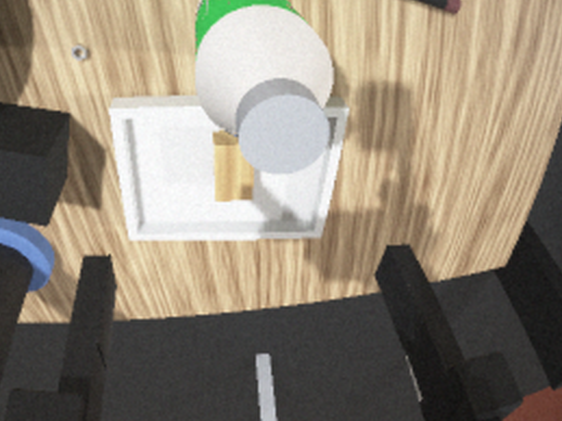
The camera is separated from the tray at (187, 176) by 311 millimetres.
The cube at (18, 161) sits 216 millimetres from the camera.
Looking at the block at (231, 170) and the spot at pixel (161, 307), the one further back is the spot at pixel (161, 307).
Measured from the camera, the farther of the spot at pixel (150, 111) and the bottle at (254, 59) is the spot at pixel (150, 111).
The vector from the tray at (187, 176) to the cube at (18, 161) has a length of 128 millimetres.
